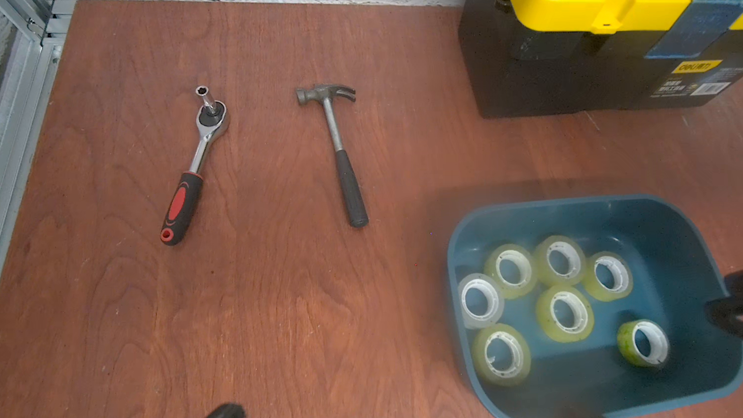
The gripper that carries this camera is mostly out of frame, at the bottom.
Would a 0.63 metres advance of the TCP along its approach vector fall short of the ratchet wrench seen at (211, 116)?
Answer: Nope.
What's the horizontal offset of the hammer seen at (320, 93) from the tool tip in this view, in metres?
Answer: Close to 0.096 metres to the left.
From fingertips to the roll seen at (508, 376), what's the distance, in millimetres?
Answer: I estimate 233 millimetres.
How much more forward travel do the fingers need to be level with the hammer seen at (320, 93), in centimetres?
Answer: Still 33.9 centimetres.
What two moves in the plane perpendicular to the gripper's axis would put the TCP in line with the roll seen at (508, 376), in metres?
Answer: Go 0.092 metres to the right and 0.159 metres down.
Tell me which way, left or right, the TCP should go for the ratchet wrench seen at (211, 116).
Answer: Left, I think.
